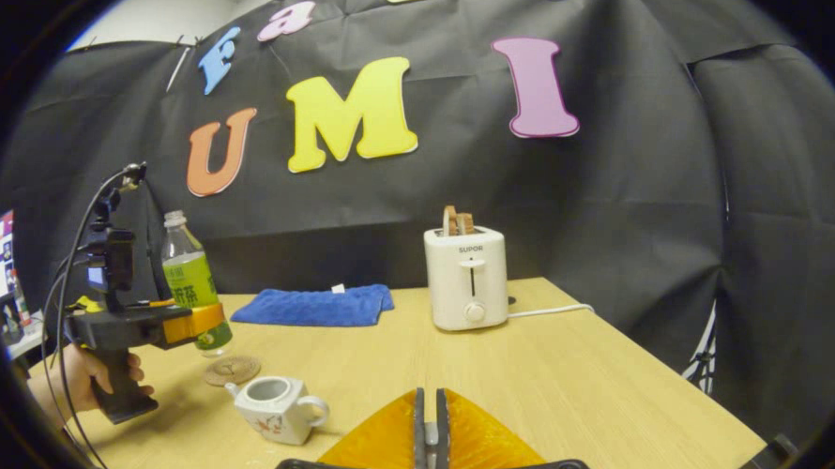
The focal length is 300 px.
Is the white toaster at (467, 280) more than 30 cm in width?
No.
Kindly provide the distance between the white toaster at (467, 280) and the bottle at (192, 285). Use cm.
Around 37.2 cm.
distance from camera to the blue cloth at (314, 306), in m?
Around 0.590 m.
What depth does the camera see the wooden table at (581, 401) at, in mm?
Around 245 mm.
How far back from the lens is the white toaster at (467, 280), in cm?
Around 44.3 cm.
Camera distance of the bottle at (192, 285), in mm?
Around 249 mm.
